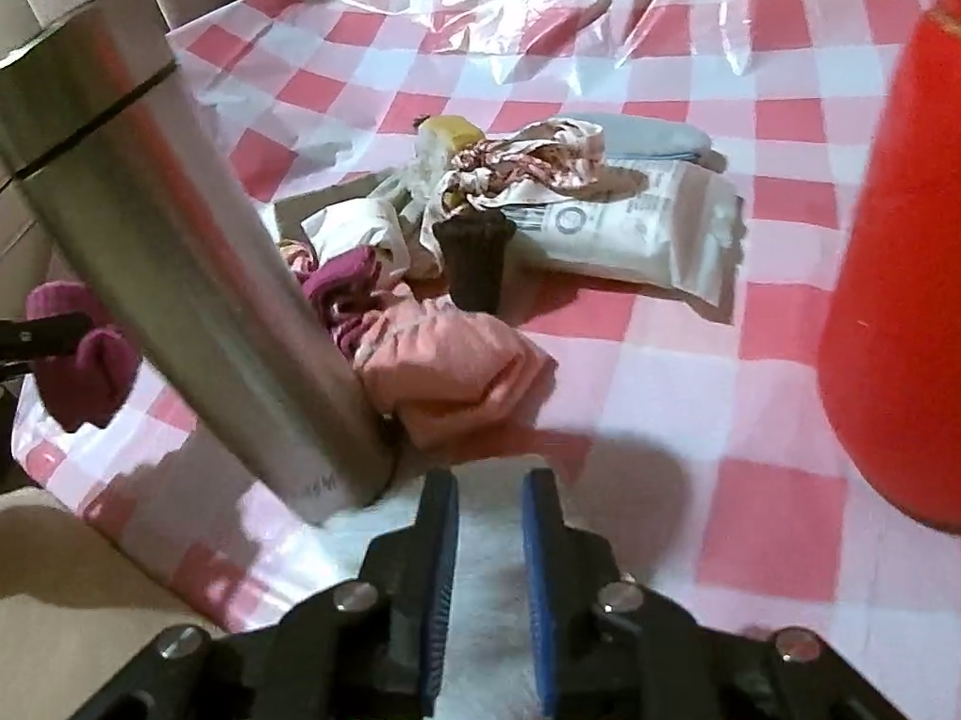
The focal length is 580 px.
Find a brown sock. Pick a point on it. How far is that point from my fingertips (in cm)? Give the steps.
Where the fingertips would meet: at (496, 499), depth ≈ 12.9 cm
Brown sock: at (475, 251), depth ≈ 28.8 cm
Ahead = object depth - fingertip depth = 28.8 - 12.9 = 15.9 cm
Right of the fingertips ≈ -0.9 cm
Down from the fingertips ≈ -8.1 cm
Total distance = √(ahead² + right² + down²) = √(15.9² + (-0.9)² + (-8.1)²) = 17.9 cm
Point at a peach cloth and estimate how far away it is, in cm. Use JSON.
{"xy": [456, 364], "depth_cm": 24.0}
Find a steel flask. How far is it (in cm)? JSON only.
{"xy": [183, 241], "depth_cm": 14.6}
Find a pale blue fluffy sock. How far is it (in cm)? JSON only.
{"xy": [489, 694], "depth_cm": 16.2}
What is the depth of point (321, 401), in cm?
20.7
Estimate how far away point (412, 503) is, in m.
0.239
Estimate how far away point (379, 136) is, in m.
0.507
